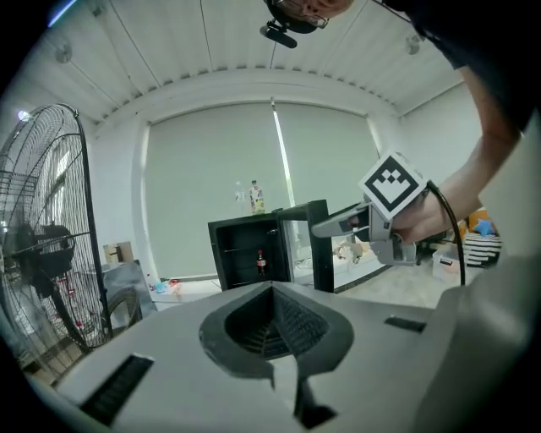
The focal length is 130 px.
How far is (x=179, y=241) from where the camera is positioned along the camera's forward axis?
1273mm

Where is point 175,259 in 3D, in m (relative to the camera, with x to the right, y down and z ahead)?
(-1.073, 0.471, 1.265)

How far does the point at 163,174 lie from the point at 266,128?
136.4 cm

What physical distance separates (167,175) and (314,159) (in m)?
1.781

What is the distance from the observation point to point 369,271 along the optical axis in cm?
136.1

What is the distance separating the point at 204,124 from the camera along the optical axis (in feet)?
4.217

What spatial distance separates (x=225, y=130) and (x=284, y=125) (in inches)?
29.08

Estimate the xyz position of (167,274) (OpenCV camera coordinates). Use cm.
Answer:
(-121.2, 67.7, 125.0)

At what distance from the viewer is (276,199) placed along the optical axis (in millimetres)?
1407

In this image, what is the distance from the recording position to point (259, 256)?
783 millimetres

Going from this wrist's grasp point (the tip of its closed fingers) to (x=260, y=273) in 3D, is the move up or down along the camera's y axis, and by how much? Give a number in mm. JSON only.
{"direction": "down", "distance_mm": 302}

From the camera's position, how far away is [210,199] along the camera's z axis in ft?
4.313

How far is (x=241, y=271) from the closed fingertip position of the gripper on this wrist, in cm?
76.4

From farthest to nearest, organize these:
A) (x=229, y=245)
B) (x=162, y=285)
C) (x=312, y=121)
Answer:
(x=312, y=121) > (x=162, y=285) > (x=229, y=245)

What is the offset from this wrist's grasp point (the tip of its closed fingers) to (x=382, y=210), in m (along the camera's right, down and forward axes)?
(0.149, -0.065, 0.030)

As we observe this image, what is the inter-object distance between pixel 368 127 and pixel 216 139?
97.54 inches

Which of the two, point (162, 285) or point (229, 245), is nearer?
point (229, 245)

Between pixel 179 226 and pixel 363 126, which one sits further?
pixel 363 126

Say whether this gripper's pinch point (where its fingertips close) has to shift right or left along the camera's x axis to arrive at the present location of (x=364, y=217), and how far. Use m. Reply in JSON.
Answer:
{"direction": "right", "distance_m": 0.150}

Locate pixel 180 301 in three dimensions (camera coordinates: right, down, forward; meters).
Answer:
(-0.929, 0.883, 1.067)

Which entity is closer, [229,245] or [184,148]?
[229,245]

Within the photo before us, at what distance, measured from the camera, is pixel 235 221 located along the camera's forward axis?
2.052 feet

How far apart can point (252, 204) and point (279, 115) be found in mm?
1422

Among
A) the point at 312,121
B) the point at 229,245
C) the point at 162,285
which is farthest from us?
the point at 312,121

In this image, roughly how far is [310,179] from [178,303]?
2053 mm

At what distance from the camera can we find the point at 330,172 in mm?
1492

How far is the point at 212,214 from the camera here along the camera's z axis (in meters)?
1.319
